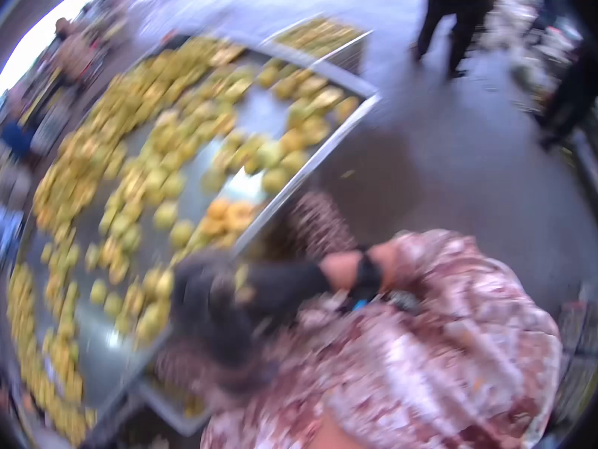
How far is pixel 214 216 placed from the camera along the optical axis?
48.4 cm

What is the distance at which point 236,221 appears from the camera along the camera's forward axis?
1.580 ft

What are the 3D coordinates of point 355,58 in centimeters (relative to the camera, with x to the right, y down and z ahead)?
(30.0, -85.3, 93.4)

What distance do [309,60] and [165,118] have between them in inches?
24.46

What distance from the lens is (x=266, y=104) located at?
595mm

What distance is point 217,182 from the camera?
53.7 cm

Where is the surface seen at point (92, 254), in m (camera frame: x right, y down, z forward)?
(-0.608, 0.093, 0.468)

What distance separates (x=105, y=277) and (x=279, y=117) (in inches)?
26.74

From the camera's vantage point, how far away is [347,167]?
107.4 centimetres

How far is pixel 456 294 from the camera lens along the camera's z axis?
17.8 centimetres

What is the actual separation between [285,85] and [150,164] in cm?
45.7

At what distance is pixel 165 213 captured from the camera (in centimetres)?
52.0

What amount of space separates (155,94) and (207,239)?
599mm

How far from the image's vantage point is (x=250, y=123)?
585 millimetres

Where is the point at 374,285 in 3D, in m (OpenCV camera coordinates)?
(0.098, 0.078, 0.279)

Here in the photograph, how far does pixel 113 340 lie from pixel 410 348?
2.421 ft

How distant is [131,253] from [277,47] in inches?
39.62

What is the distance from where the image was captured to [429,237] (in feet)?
0.919
